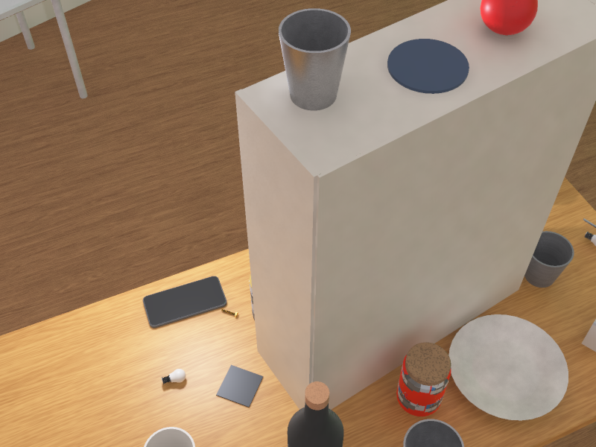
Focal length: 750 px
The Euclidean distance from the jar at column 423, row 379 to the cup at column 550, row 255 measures 41.7 cm.
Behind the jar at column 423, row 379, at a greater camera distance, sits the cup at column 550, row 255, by 25.7 cm.
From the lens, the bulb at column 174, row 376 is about 124.1 cm away.
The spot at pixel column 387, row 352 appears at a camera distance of 120.1 cm.
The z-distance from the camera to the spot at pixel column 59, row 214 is 238.7 cm.
